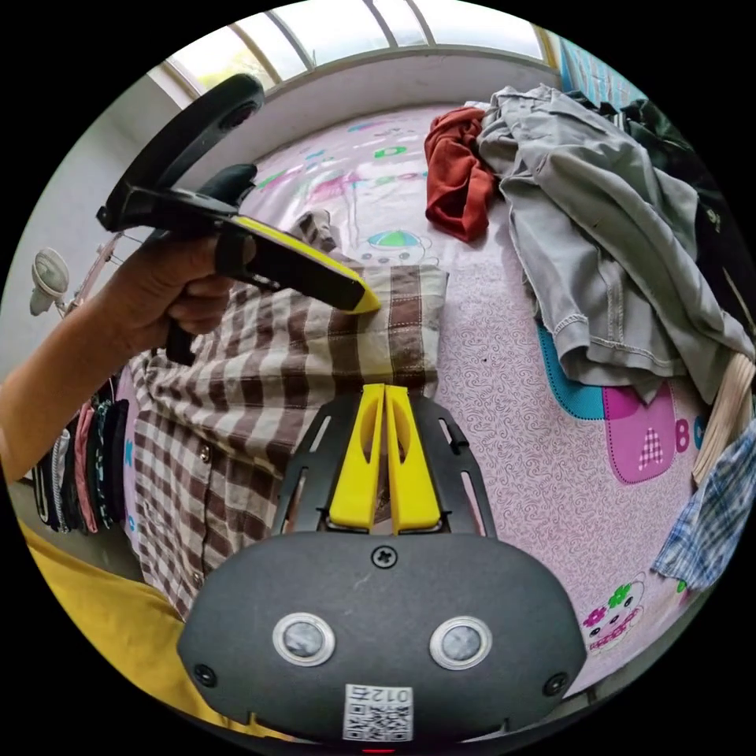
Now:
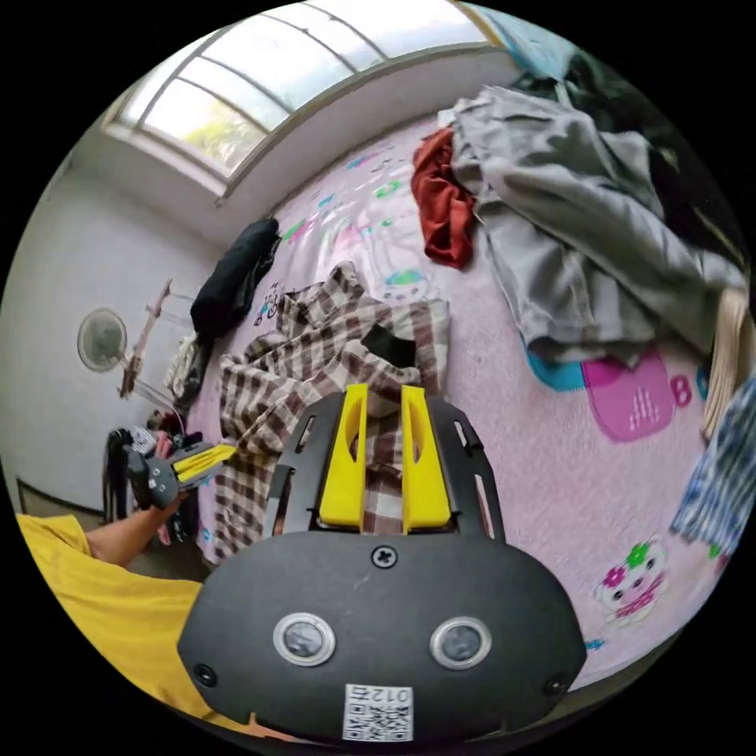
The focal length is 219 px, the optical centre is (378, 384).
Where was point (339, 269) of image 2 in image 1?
[310, 216]
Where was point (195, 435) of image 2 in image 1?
[122, 403]
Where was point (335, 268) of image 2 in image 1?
[305, 215]
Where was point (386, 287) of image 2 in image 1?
[366, 246]
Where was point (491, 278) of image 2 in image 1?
[503, 260]
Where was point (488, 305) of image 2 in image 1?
[501, 292]
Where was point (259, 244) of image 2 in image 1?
[229, 187]
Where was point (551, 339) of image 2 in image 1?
[585, 353]
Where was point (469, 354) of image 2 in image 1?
[471, 350]
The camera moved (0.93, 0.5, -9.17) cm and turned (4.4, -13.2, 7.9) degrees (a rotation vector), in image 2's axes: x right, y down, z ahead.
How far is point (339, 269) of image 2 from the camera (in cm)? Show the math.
Match in image 1: (310, 216)
Lens distortion: too large to triangulate
Depth ≈ 39.7 cm
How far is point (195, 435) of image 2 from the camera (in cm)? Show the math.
Match in image 1: (122, 403)
Lens distortion: too large to triangulate
Depth ≈ 62.5 cm
